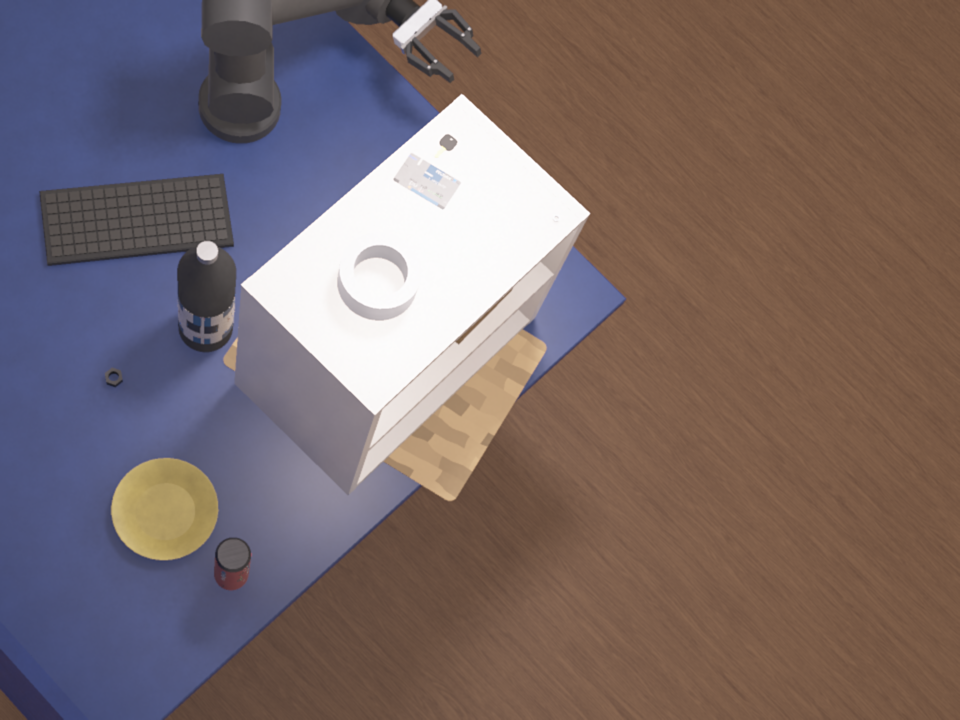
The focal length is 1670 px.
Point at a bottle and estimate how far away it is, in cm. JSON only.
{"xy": [206, 297], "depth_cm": 248.1}
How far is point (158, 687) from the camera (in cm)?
250.9
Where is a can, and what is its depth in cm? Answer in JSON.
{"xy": [232, 563], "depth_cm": 245.5}
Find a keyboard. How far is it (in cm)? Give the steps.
Pixel: (135, 219)
Opposite edges: (43, 228), (228, 209)
Span in the image = sqrt((228 - 43)^2 + (228 - 209)^2) = 186 px
True span: about 29.9 cm
Distance from the camera = focal length * true span / span in the image = 1670 * 29.9 / 186 = 268.5 cm
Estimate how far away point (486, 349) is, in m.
2.760
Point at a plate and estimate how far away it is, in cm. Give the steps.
Pixel: (164, 509)
Opposite edges: (112, 509), (217, 509)
Span in the image = 217 - 112 = 105 px
True span: about 16.0 cm
Distance from the camera = focal length * true span / span in the image = 1670 * 16.0 / 105 = 254.5 cm
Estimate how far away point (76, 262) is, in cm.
271.1
